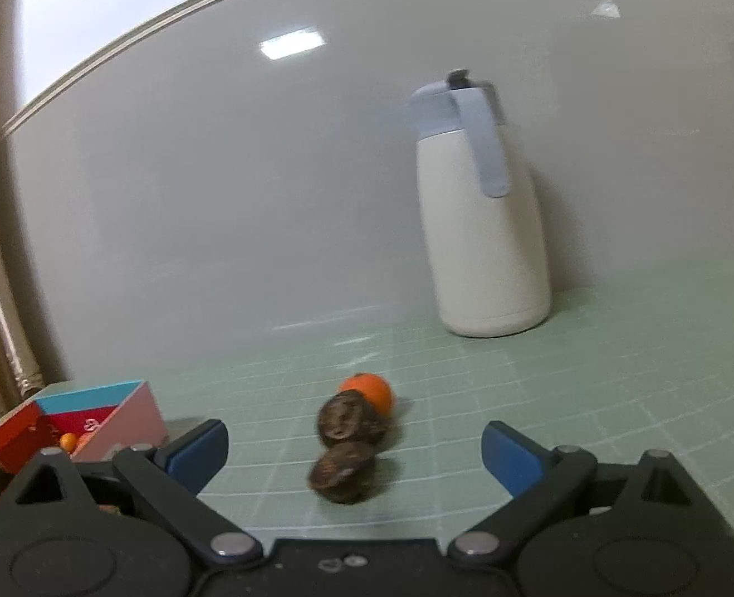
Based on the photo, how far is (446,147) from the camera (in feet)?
1.21

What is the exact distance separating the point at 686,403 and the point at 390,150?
421 millimetres

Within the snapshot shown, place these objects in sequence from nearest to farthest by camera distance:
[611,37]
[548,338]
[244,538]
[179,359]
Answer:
[244,538] → [548,338] → [611,37] → [179,359]

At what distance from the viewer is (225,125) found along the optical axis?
0.51m

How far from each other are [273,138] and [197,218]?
15.5 cm

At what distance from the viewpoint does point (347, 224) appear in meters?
0.52

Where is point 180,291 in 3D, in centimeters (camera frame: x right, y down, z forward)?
(-27.8, -1.4, 57.3)

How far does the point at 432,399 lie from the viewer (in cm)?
31.4

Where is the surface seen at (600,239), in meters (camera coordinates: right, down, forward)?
(0.307, -0.081, 0.480)

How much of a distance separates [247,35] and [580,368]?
0.57 m

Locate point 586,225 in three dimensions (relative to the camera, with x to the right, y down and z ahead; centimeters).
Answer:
(28.5, -9.9, 47.9)

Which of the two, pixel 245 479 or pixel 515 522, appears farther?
pixel 245 479

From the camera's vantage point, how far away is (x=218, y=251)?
1.806 ft

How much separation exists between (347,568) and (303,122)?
0.53 meters

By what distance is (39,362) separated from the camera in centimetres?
62.6

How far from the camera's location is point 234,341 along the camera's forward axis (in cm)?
57.8

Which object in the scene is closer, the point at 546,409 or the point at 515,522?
the point at 515,522

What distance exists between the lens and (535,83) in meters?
0.45

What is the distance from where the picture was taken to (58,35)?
20.02 inches

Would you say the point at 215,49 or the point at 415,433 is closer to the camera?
the point at 415,433

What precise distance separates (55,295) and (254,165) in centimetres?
46.8

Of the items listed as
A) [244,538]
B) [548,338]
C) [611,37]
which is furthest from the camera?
[611,37]

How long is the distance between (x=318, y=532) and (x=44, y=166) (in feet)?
2.51
